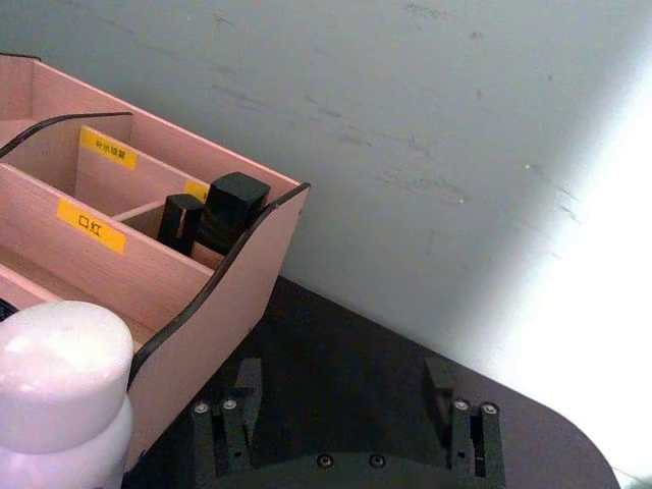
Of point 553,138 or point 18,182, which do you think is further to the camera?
point 553,138

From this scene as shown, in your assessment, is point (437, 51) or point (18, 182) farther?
point (437, 51)

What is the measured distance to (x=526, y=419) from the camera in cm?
38.1

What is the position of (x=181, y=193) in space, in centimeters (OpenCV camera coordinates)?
(-10.0, -3.7, 28.5)

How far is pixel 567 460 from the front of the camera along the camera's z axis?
353mm

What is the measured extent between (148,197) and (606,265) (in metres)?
0.399

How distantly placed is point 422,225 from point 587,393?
0.810ft

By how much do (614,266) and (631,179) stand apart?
8.0 cm

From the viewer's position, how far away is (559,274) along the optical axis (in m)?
0.378

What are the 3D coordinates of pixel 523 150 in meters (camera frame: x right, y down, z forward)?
(0.175, -0.083, 0.350)

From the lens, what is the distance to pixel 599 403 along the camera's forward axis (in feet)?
1.351

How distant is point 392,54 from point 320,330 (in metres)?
0.261

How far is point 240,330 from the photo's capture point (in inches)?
12.52

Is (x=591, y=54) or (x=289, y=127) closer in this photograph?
(x=591, y=54)

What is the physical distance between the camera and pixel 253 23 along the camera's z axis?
37.6cm

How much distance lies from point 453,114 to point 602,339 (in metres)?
0.263

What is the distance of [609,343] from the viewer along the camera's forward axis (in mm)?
388

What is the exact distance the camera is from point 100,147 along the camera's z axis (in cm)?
29.3

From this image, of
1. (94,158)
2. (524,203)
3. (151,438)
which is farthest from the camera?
(524,203)

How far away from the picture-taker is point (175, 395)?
0.777 feet

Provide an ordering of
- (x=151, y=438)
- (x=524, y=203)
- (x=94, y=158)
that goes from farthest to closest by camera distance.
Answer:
(x=524, y=203) > (x=94, y=158) > (x=151, y=438)

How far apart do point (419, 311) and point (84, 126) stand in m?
0.349

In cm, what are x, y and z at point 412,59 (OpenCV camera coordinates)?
(7.8, -16.2, 34.9)
